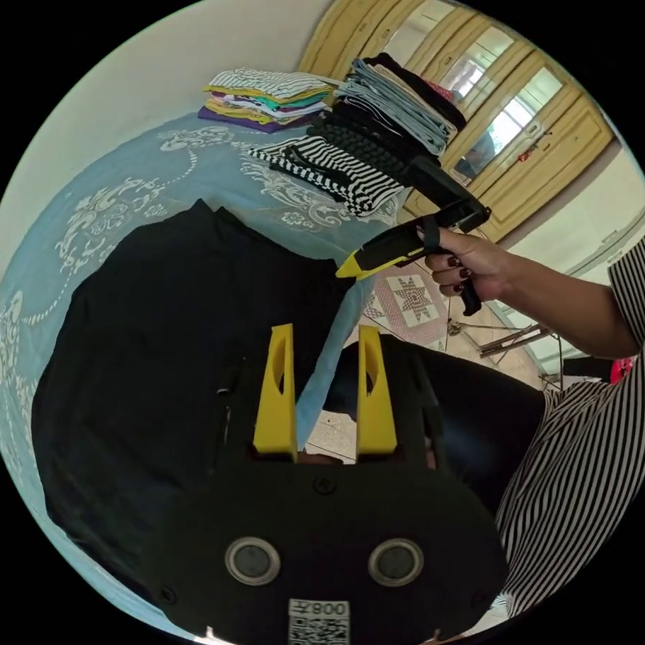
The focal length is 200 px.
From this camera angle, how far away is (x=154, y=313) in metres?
0.193

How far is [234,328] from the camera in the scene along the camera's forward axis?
0.218 m

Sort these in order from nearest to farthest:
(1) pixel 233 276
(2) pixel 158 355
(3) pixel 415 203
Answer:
1. (2) pixel 158 355
2. (1) pixel 233 276
3. (3) pixel 415 203

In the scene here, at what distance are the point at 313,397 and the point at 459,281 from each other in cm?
21.2

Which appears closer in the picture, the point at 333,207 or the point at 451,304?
the point at 333,207

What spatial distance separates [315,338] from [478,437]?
23.0cm

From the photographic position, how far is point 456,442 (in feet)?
0.549

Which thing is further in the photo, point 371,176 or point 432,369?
point 371,176

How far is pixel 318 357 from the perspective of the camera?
23.9 centimetres

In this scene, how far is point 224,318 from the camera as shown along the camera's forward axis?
218 millimetres

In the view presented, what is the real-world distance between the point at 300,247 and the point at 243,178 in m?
0.232

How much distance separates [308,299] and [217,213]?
20.6 centimetres

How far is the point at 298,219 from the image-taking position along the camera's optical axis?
1.069ft

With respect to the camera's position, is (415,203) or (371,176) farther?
(415,203)

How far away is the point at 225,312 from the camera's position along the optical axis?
221mm

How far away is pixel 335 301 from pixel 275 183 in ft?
1.008

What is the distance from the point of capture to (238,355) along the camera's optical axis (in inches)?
8.24

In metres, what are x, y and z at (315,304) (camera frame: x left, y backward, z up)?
(0.009, -0.249, 0.022)

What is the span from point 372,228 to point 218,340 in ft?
1.123

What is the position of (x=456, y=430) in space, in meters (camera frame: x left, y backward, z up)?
(-0.152, -0.173, -0.120)

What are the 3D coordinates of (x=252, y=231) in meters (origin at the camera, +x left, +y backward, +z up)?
(0.102, -0.264, 0.133)

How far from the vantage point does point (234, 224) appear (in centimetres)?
26.3

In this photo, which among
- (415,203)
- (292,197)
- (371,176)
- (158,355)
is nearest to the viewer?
(158,355)
